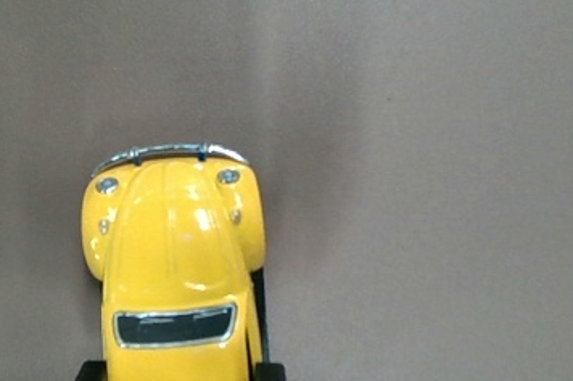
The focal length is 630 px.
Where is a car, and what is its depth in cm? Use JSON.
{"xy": [171, 214], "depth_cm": 14.6}
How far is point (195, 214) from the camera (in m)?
0.146
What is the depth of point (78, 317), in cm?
17.9
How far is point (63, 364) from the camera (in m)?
0.181
